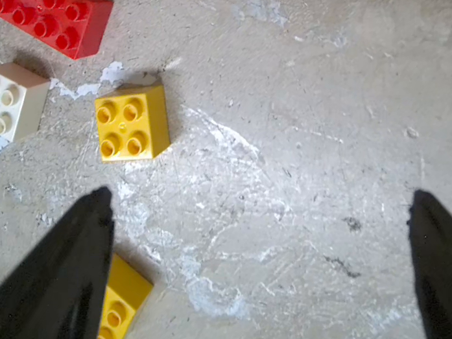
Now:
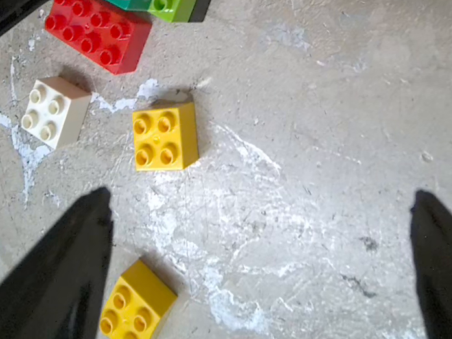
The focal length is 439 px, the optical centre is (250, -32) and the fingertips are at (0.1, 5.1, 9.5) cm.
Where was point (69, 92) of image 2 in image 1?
[25, 80]
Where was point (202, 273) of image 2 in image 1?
[179, 261]
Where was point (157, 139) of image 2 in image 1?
[124, 128]
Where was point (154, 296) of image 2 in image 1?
[128, 288]
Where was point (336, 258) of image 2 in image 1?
[319, 240]
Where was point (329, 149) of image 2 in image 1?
[309, 129]
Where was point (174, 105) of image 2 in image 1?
[141, 90]
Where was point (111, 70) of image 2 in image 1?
[69, 55]
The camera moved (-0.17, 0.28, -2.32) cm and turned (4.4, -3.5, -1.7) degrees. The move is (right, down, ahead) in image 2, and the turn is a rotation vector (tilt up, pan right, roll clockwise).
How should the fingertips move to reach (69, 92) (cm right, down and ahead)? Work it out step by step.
Same point in image 1: (25, 80)
Lens distortion: small
Without the rotation = (25, 80) rotated by (-4.4, 3.5, 1.7) degrees = (50, 106)
Parallax in x = 50 - 69 = -19 px
Pixels from centre = 50 - 250 = -200 px
Depth = (focal length * move right - pixels from centre * move ahead) / parallax = (439 * (-0.17) - (-200) * (-2.32)) / (-19) = (-74.63 - 464) / (-19) = -538.63 / (-19) = 28.3 cm
Right of the camera ~ -11.7 cm
Down from the camera ~ 7.5 cm
Offset = (right, down, depth) - fingertips = (-11.7, 7.5, 28.3) - (0.1, 5.1, 9.5) = (-11.8, 2.4, 18.8) cm
Between the fingers? no
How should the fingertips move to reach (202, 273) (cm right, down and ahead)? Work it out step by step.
Same point in image 1: (179, 261)
Lens distortion: small
Without the rotation = (179, 261) rotated by (-4.4, 3.5, 1.7) degrees = (194, 308)
Parallax in y = 308 - 273 = 35 px
Pixels from centre = 308 - (-32) = 340 px
Depth = (focal length * move down - pixels from centre * move ahead) / parallax = (439 * 0.28 - 340 * (-2.32)) / 35 = (122.92 - (-788.8)) / 35 = 911.72 / 35 = 26.0 cm
Right of the camera ~ -2.9 cm
Down from the camera ~ 16.8 cm
Offset = (right, down, depth) - fingertips = (-2.9, 16.8, 26.0) - (0.1, 5.1, 9.5) = (-3.0, 11.7, 16.5) cm
Between the fingers? no
